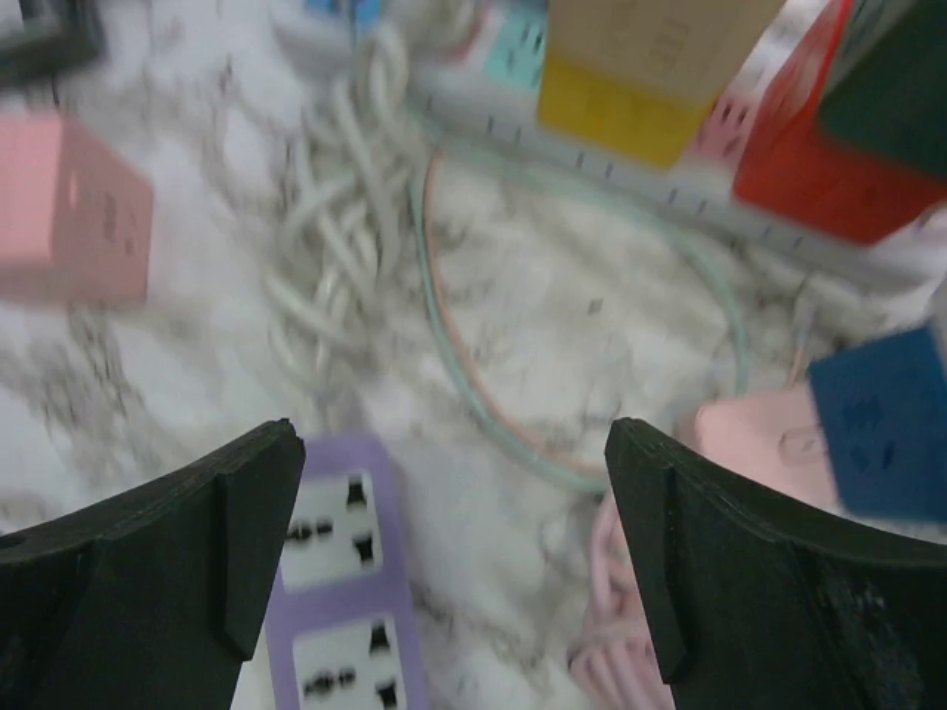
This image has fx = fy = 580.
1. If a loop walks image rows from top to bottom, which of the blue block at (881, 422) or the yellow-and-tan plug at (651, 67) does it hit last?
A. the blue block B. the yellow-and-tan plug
A
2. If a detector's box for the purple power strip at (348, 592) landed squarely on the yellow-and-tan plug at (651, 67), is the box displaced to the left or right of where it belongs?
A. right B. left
A
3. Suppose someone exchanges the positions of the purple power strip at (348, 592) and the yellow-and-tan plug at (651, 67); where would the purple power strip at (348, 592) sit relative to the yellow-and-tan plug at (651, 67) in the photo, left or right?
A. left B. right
B
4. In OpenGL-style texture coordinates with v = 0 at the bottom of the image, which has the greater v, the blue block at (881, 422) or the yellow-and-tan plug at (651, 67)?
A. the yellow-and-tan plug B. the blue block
A
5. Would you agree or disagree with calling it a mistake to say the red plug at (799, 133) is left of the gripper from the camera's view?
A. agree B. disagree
A
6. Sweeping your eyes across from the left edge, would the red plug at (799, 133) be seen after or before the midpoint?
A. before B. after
B
